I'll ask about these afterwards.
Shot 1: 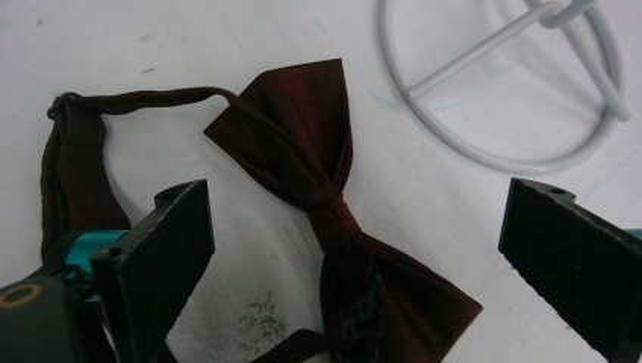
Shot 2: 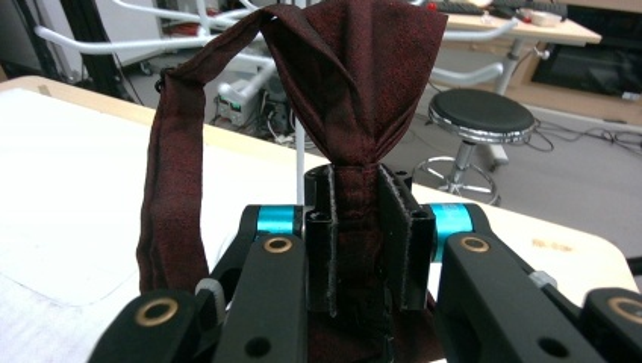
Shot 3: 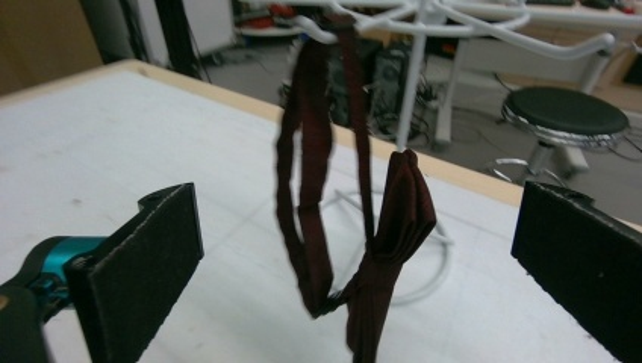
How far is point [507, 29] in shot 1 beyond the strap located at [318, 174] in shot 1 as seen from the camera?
approximately 38mm
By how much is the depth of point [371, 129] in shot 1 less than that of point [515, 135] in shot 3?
1593mm
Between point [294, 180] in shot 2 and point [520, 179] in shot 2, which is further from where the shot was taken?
point [520, 179] in shot 2
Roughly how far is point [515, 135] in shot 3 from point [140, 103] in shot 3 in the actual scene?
approximately 1802mm
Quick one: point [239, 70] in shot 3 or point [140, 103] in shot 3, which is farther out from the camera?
point [239, 70] in shot 3
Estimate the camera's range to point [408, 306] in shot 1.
approximately 115mm
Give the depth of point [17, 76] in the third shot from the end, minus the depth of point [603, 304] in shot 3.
51mm
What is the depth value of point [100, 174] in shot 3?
approximately 372mm
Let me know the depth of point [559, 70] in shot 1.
approximately 174mm
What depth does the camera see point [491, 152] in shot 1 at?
approximately 153mm
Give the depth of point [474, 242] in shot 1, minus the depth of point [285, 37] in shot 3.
-2641mm
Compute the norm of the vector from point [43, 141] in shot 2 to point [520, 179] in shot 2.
approximately 1800mm
